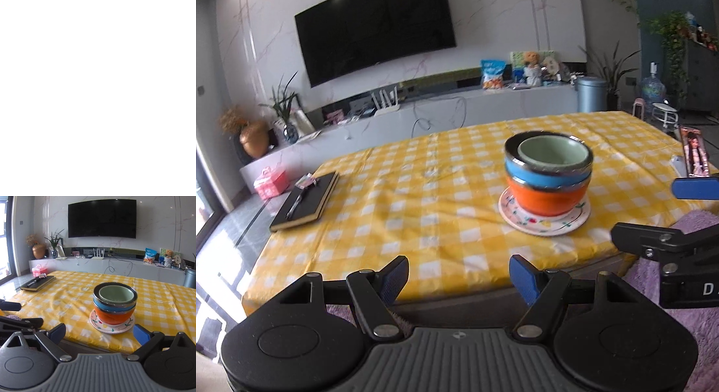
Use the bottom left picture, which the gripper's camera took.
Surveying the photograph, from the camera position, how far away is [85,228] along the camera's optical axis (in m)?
1.73

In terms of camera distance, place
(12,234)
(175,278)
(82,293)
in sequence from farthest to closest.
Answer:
(12,234) → (175,278) → (82,293)

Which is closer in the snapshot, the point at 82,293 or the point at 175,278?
the point at 82,293

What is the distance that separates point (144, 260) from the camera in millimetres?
1733

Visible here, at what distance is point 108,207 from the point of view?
1.45 meters

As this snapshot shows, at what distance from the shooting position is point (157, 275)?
1.58 m

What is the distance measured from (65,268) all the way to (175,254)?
193.9cm

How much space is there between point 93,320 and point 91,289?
25.2 centimetres

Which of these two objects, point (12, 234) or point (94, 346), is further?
point (12, 234)

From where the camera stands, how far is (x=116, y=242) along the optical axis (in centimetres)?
178.8

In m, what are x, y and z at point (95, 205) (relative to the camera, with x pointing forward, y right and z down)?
(1.478, -0.053, -1.470)

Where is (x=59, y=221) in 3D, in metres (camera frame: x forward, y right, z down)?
(1.842, -0.758, -1.426)

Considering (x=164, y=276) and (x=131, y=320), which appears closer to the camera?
(x=131, y=320)

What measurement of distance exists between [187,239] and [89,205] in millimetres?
1730

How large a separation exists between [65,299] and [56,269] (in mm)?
1756

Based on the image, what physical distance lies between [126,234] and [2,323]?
1.86 meters

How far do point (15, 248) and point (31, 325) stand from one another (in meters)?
2.69

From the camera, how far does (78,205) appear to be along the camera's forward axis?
1542 mm

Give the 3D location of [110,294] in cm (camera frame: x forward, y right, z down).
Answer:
(33.9, 3.8, 0.2)

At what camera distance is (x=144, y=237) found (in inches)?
62.85

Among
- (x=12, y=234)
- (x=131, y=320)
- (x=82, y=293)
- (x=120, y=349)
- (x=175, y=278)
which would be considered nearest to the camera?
(x=120, y=349)

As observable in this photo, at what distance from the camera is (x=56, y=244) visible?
6.511 ft

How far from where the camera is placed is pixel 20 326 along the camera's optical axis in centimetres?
12.0
